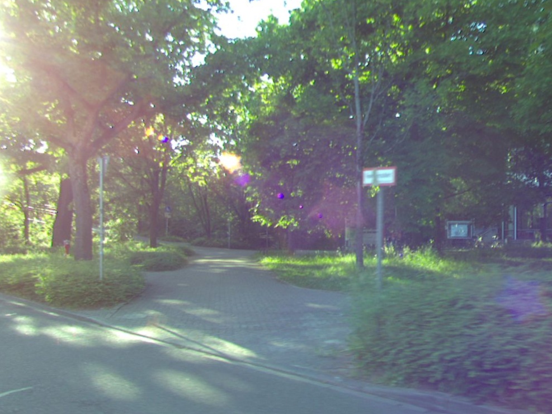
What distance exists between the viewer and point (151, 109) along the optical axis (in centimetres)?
1929

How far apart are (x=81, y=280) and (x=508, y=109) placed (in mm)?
14254

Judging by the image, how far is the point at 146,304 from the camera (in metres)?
12.3

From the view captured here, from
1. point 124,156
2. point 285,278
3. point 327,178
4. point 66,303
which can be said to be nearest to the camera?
point 66,303

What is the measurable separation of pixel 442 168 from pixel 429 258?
3503mm

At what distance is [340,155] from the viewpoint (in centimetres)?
1933

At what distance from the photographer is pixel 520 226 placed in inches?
1928

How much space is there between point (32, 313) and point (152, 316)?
2.91m

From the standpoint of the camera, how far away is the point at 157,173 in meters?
31.5

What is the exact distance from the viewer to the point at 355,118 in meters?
20.3

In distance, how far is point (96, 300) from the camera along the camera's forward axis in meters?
12.5

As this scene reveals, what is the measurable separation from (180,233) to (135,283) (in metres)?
47.8

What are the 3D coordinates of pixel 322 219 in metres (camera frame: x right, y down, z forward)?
(1.73, 0.43, 20.24)

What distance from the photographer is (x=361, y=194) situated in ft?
54.5

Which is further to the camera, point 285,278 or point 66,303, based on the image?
point 285,278

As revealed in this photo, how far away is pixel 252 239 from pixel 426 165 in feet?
94.1

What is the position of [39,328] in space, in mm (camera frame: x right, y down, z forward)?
(-3705, 1896, 9491)

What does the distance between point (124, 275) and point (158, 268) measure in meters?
9.36

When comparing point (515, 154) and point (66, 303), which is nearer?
point (66, 303)

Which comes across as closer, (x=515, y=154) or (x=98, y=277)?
(x=98, y=277)

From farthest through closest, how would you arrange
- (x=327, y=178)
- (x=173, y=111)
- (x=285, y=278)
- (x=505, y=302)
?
(x=173, y=111) > (x=327, y=178) > (x=285, y=278) > (x=505, y=302)

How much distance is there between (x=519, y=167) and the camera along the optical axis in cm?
2464

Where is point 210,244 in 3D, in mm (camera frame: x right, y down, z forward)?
(-5044, 2879, 45189)
